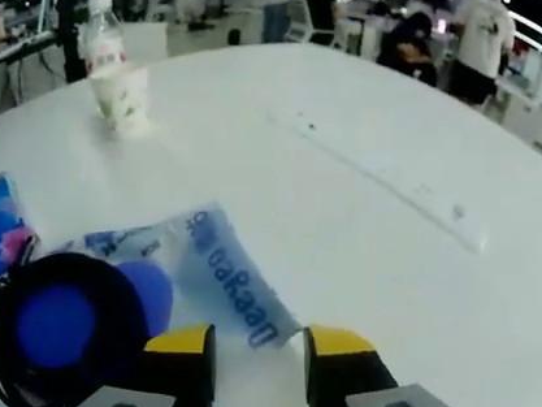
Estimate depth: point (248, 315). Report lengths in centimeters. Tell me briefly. The estimated depth of point (248, 315) from the camera is 12.4cm.
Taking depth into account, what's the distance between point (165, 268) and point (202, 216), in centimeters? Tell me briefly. The distance from point (165, 268) to point (202, 216) is 3.8cm.
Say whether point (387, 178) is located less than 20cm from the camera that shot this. Nope
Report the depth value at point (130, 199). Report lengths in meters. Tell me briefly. From the viewpoint of this photo, point (130, 199) is 0.206m away.
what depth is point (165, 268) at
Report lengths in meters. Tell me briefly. Point (165, 268) lies at roughly 0.147m from the camera.
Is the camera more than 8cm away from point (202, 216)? Yep
